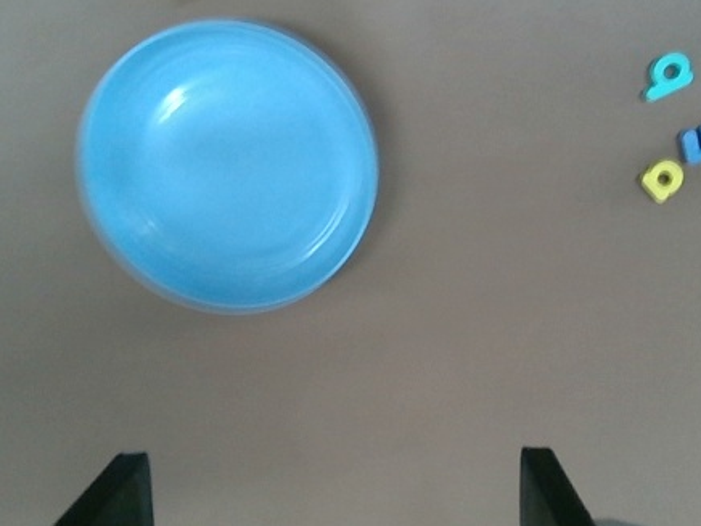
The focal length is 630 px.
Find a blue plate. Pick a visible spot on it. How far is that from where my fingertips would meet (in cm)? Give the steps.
Where the fingertips would meet: pixel (338, 461), depth ≈ 16.4 cm
Blue plate: pixel (229, 153), depth ≈ 43.2 cm
Forward = object depth - fingertip depth = 43.2 - 16.4 = 26.8 cm
Right of the fingertips ≈ -9.3 cm
Down from the fingertips ≈ -11.2 cm
Total distance = sqrt(forward^2 + right^2 + down^2) = sqrt(26.8^2 + (-9.3)^2 + (-11.2)^2) = 30.5 cm
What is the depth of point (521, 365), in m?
0.49
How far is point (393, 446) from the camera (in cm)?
51.5
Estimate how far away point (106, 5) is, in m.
0.41
